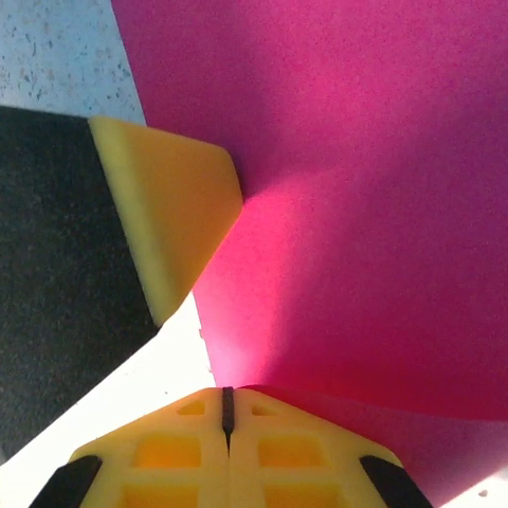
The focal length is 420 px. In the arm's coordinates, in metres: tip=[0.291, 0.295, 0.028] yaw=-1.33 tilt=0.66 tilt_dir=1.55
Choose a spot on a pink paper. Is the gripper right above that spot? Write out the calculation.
Pink paper: at (385, 272)
Spot straight below the gripper: (275, 372)
Offset right in the picture ≈ 0.026 m
Offset up in the picture ≈ 0.033 m
Picture right, in the arm's axes = (cos(yaw), sin(yaw)) = (cos(-1.33), sin(-1.33)) = (0.238, -0.971)
Picture up, in the arm's axes = (-sin(yaw), cos(yaw)) = (0.971, 0.238)
Move = offset right × picture right + offset up × picture up = 0.026 × (0.238, -0.971) + 0.033 × (0.971, 0.238) = (0.038, -0.017) m
New position = tip + move = (0.291, 0.295) + (0.038, -0.017) = (0.329, 0.278) m
Length of the move = √(0.038² + (-0.017)²) = 0.042 m
Lined up (within 0.02 m)? 0.042 ≥ 0.02, so no
